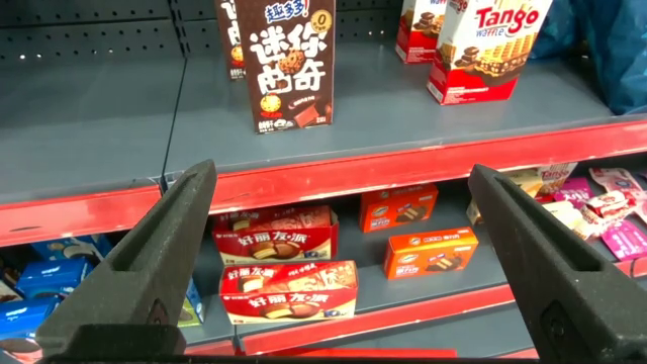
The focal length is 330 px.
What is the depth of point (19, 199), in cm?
31.1
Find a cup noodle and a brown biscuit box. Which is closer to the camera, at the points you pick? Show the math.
Cup noodle: at (490, 26), depth ≈ 36.8 cm
Brown biscuit box: at (286, 25), depth ≈ 31.0 cm
Comparison: 31.0 < 36.8
Closer to the camera: brown biscuit box
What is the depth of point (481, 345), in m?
0.762
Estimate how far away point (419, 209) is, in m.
0.790
